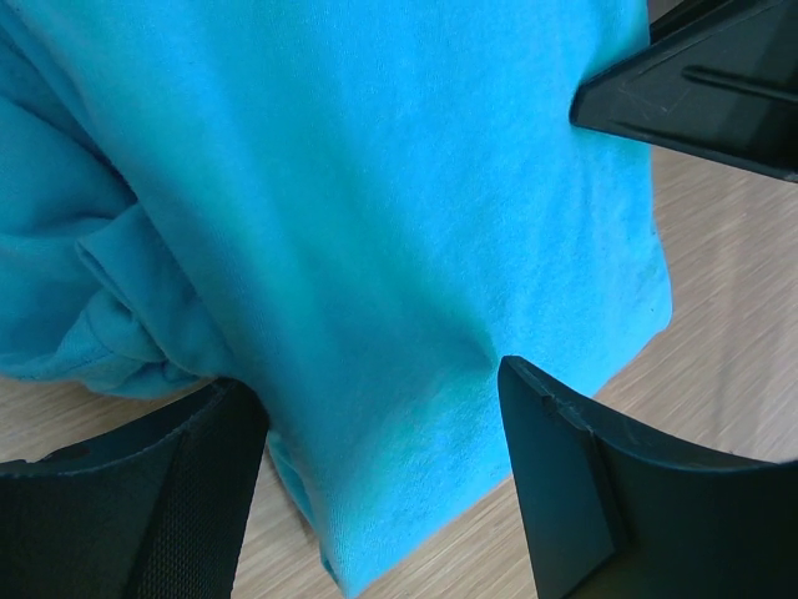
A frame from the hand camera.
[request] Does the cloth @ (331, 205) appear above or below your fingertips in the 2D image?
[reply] Above.
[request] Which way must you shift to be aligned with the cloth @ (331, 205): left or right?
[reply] Left.
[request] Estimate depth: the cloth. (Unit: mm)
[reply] Approx. 125 millimeters.
